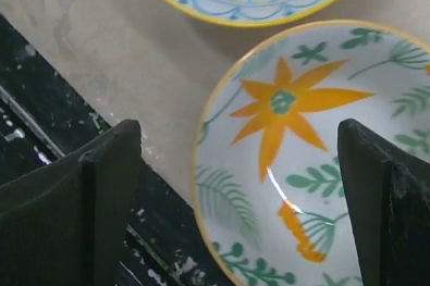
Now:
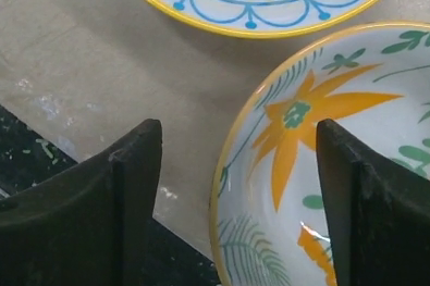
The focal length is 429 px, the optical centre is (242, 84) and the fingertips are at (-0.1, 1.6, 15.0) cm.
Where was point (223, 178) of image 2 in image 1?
[203, 131]
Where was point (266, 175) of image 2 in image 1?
[254, 150]
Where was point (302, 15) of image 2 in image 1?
[274, 12]
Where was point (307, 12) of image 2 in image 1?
[279, 11]
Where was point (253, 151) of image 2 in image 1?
[237, 122]
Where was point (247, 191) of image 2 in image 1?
[232, 156]
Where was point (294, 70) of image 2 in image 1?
[264, 54]
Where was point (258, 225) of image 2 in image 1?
[240, 187]
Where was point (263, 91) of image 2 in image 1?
[238, 67]
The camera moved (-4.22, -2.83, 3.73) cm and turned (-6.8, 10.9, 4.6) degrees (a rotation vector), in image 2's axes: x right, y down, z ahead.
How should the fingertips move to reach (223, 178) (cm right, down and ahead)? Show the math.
In image 1: (203, 131)
Lens distortion: small
Without the rotation = (203, 131) rotated by (6.8, -10.9, -4.6) degrees = (121, 87)
Shift in x = 121 - 223 = -102 px
Pixels from centre = 121 - 242 = -121 px
Depth = (focal length · move right - pixels from centre · move ahead) / shift = (429 · (-4.22) - (-121) · 3.73) / (-102) = (-1810.38 - (-451.33)) / (-102) = -1359.05 / (-102) = 13.3 cm
Right of the camera = (x - centre x) · depth / focal length = (223 - 242) · 13.3 / 429 = -0.6 cm
Down from the camera = (y - centre y) · depth / focal length = (178 - 84) · 13.3 / 429 = 2.9 cm
Offset = (right, down, depth) - fingertips = (-0.6, 2.9, 13.3) - (-0.1, 1.6, 15.0) = (-0.5, 1.3, -1.7) cm
Would closing now pinch that exact spot? yes
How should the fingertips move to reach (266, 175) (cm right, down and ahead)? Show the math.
In image 1: (254, 150)
Lens distortion: small
Without the rotation = (254, 150) rotated by (6.8, -10.9, -4.6) degrees = (175, 101)
Shift in x = 175 - 266 = -91 px
Pixels from centre = 175 - 242 = -67 px
Depth = (focal length · move right - pixels from centre · move ahead) / shift = (429 · (-4.22) - (-67) · 3.73) / (-91) = (-1810.38 - (-249.91)) / (-91) = -1560.47 / (-91) = 17.1 cm
Right of the camera = (x - centre x) · depth / focal length = (266 - 242) · 17.1 / 429 = 1.0 cm
Down from the camera = (y - centre y) · depth / focal length = (175 - 84) · 17.1 / 429 = 3.6 cm
Offset = (right, down, depth) - fingertips = (1.0, 3.6, 17.1) - (-0.1, 1.6, 15.0) = (1.1, 2.0, 2.1) cm
Would closing now pinch that exact spot? no
